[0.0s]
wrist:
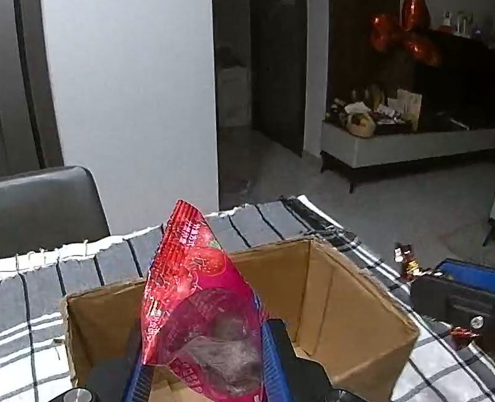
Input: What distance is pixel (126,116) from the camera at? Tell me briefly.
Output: About 128.7 cm.
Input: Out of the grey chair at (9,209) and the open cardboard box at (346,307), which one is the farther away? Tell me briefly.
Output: That's the grey chair.
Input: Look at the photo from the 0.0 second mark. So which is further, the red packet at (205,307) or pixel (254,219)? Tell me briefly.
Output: Pixel (254,219) is further.
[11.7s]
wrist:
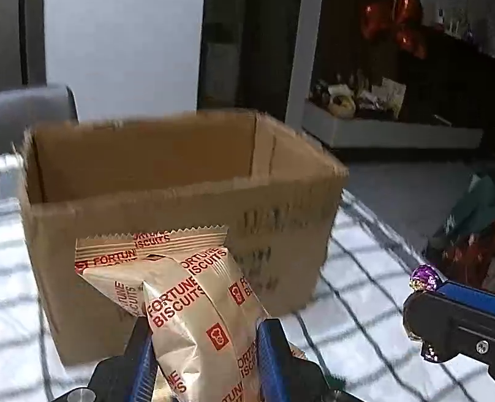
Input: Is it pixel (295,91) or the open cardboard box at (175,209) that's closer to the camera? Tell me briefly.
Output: The open cardboard box at (175,209) is nearer the lens.
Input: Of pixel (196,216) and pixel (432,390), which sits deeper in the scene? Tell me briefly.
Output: Pixel (432,390), by depth.
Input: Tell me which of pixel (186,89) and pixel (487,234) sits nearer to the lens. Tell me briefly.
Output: That's pixel (487,234).
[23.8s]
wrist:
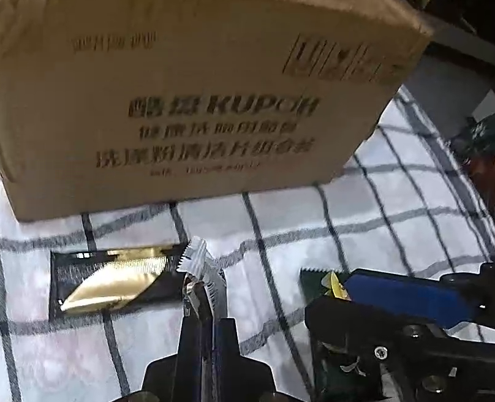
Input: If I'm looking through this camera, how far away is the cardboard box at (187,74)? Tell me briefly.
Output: Roughly 15.7 cm.
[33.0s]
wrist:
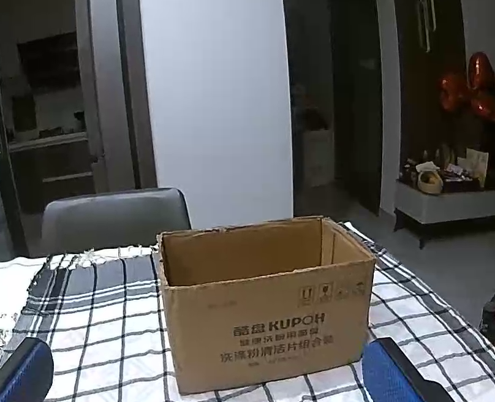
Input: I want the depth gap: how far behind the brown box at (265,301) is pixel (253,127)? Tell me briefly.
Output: I'd say 121.2 cm.
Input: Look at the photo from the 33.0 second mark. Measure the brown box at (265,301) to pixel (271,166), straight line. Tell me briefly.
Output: Somewhere around 130.6 cm.
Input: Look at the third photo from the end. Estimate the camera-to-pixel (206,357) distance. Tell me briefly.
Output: Estimated at 9.8 cm.
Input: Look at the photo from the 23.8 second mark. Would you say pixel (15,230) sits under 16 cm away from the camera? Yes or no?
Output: No
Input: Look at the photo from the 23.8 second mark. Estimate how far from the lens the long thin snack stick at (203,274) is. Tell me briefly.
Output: It's 12.4 cm away.
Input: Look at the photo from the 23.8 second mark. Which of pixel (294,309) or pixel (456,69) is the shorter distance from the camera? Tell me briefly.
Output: Going with pixel (294,309).
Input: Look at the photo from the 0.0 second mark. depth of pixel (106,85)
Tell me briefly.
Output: Estimated at 120.8 cm.
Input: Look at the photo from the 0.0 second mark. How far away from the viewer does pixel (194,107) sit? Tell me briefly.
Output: The depth is 139.0 cm.
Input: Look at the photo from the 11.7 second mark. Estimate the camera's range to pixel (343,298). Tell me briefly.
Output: The depth is 38.1 cm.
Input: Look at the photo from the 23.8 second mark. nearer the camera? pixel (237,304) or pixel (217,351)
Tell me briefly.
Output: Pixel (217,351) is closest.
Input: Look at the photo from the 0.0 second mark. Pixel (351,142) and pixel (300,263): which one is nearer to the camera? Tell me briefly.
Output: The nearer one is pixel (300,263).
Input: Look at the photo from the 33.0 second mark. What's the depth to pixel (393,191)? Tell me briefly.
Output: I'd estimate 278.7 cm.
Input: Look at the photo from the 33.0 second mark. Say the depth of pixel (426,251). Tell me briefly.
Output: That's 236.1 cm.
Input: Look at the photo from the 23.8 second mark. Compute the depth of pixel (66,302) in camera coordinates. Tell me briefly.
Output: Pixel (66,302) sits about 18.0 cm away.
